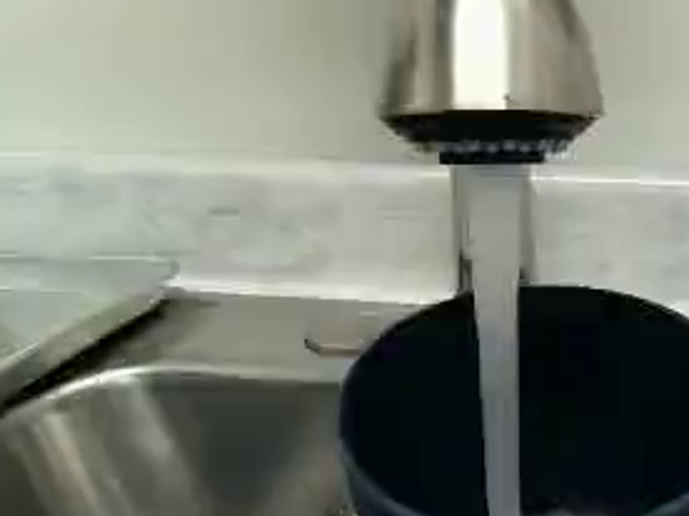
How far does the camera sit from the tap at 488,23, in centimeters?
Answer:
13.3 centimeters from the camera.
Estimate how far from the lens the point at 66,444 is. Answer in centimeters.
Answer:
Its depth is about 41.1 centimeters.
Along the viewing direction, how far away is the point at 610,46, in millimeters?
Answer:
Approximately 390 millimeters.
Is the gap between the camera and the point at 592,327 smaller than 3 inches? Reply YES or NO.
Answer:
NO
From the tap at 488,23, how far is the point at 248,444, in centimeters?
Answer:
Around 34.2 centimeters.
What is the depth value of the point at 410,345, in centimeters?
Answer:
The point at 410,345 sits about 13.4 centimeters away.
